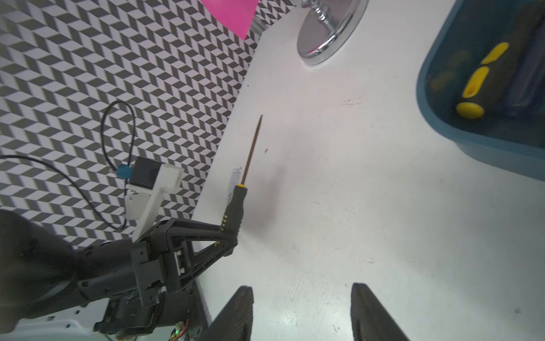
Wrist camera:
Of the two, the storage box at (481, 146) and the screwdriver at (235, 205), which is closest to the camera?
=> the storage box
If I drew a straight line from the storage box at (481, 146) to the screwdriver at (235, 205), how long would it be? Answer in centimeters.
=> approx. 24.9 centimeters
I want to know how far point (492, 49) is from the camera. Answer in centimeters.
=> approx. 14.1 centimeters
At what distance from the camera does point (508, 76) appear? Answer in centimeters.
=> approx. 12.4 centimeters
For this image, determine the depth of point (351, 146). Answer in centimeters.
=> approx. 23.3 centimeters
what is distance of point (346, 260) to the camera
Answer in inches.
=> approx. 7.5 inches
